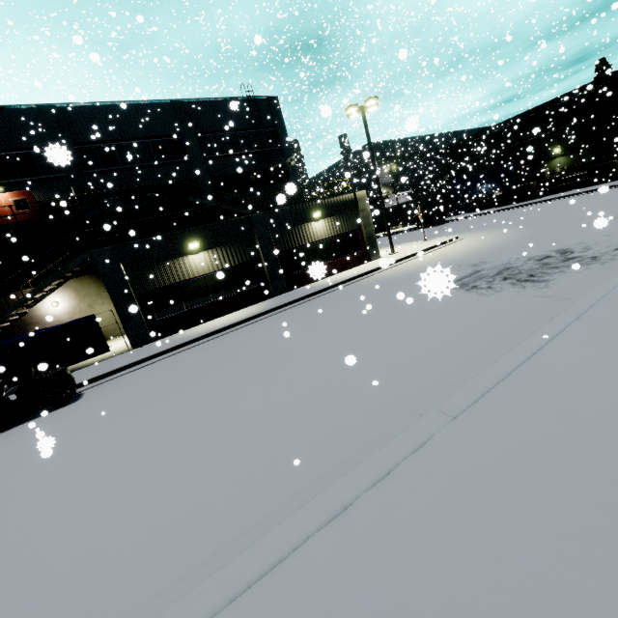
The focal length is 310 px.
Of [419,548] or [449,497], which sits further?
[449,497]

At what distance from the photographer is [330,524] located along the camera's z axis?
3.14 meters

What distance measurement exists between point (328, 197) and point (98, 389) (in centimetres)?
1636

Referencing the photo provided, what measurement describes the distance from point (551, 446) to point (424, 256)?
17.4 m

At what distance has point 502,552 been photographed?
248cm

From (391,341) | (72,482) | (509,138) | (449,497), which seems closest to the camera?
(449,497)

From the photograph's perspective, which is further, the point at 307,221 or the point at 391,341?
the point at 307,221

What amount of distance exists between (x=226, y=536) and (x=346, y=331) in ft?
21.8

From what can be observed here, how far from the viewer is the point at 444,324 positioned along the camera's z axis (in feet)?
26.3

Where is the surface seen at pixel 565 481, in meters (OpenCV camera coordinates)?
(2.42, 1.63, 2.91)

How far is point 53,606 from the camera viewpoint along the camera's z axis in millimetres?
3414

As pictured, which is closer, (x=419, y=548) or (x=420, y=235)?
(x=419, y=548)

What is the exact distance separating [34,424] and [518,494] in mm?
11044

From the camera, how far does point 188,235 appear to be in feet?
53.9

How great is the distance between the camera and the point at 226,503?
4.17 metres

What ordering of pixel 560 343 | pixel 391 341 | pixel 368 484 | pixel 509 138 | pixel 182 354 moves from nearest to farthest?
pixel 368 484 < pixel 560 343 < pixel 391 341 < pixel 182 354 < pixel 509 138

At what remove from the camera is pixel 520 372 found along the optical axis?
15.5 feet

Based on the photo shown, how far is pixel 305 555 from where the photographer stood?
2.91 metres

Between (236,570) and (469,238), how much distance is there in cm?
2281

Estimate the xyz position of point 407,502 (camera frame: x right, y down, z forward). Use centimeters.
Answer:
(101, 197, 314)

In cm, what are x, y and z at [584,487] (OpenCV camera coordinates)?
(251, 162, 281)

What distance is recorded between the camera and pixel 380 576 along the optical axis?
2.56m

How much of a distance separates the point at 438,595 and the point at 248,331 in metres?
11.4
